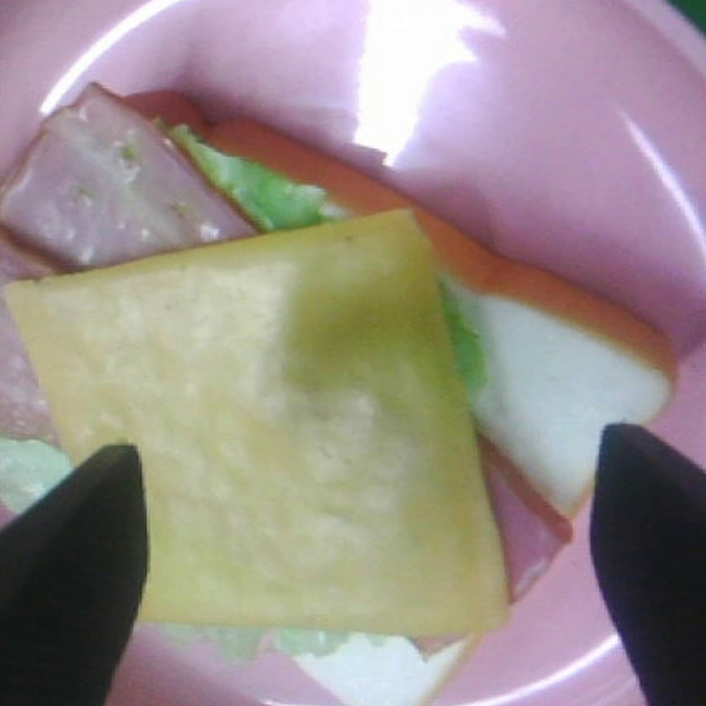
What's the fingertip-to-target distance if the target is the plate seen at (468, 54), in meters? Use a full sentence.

The separation between the fingertips and the plate seen at (468, 54) measures 0.084 m.

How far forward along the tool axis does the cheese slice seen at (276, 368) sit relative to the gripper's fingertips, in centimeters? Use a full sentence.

Along where the gripper points, the separation between its tips and the cheese slice seen at (276, 368) is 3.8 cm.

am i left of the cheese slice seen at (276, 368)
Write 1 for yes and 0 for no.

0

